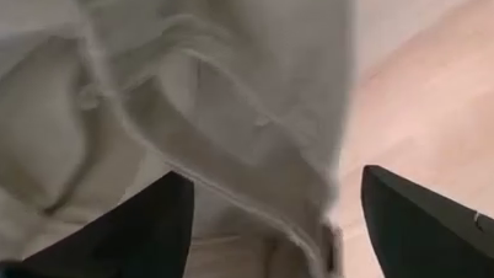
fingertip-to-tan cloth at (x=75, y=58) distance (centimetres) = 7.7
